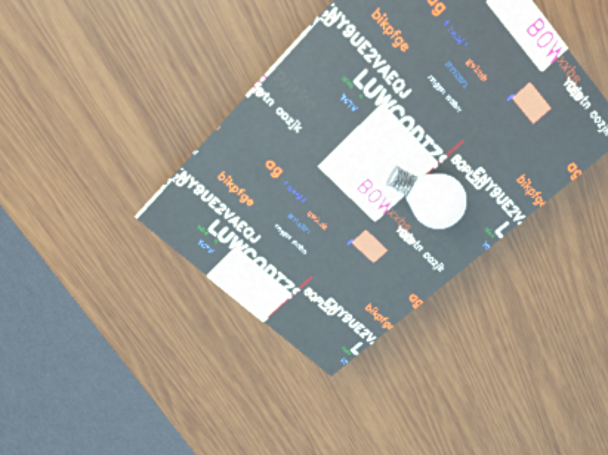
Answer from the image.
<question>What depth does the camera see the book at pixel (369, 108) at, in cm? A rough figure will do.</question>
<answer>approximately 28 centimeters</answer>
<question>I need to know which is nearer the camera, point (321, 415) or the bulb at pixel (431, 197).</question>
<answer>the bulb at pixel (431, 197)</answer>
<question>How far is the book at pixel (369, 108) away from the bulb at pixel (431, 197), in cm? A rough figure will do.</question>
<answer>approximately 5 centimeters</answer>
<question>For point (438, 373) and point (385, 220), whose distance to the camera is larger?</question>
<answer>point (438, 373)</answer>
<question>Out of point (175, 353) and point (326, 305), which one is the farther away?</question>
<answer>point (175, 353)</answer>
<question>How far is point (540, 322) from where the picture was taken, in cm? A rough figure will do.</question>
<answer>approximately 35 centimeters</answer>
